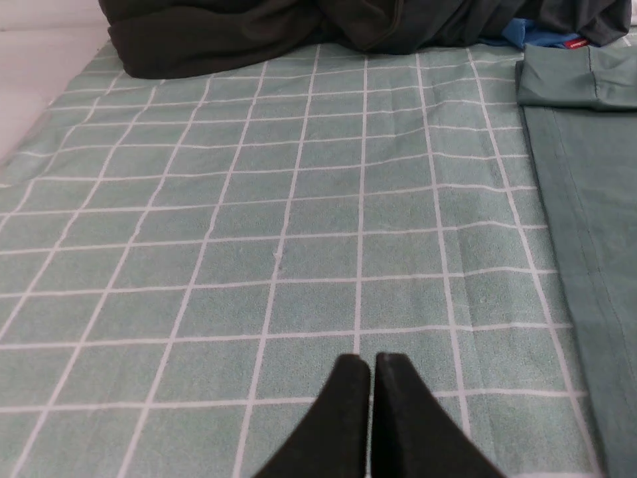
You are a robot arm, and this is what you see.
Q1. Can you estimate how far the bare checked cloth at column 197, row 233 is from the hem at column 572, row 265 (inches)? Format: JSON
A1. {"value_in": 8.8}

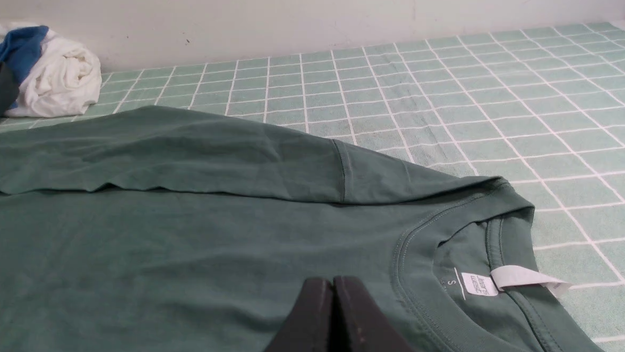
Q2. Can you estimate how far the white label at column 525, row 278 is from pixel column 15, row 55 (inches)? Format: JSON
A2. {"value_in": 27.1}

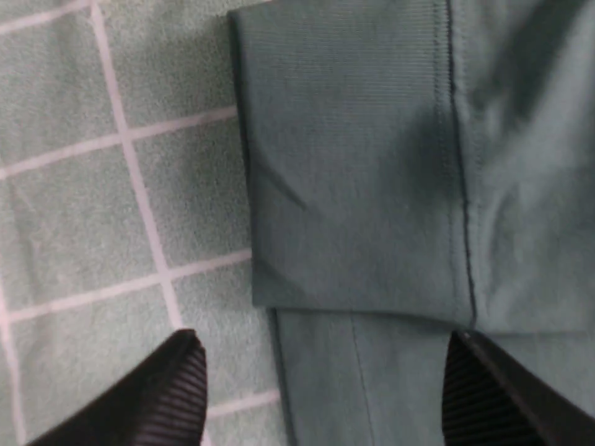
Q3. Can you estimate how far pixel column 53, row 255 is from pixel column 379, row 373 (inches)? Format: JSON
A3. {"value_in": 3.7}

